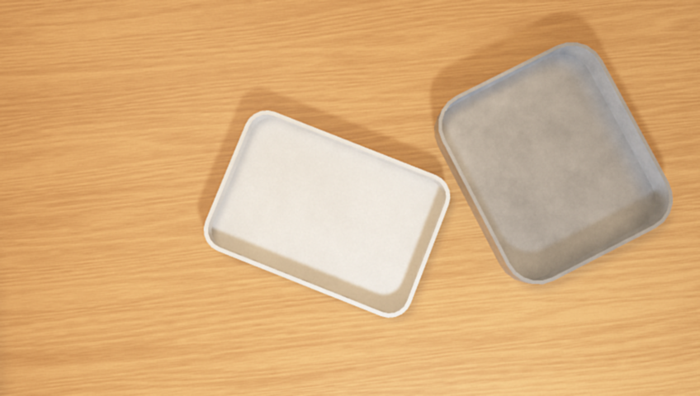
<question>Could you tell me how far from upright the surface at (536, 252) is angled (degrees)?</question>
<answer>90</answer>
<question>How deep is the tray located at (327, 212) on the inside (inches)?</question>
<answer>1</answer>
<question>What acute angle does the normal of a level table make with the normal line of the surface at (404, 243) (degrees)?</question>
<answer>0</answer>
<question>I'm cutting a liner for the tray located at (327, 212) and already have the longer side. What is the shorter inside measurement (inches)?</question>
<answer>8</answer>
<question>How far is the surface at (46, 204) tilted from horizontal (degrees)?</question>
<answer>0</answer>
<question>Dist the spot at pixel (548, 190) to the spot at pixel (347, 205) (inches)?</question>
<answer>12</answer>
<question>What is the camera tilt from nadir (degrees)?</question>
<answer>5</answer>
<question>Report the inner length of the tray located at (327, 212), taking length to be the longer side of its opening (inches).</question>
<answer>12</answer>
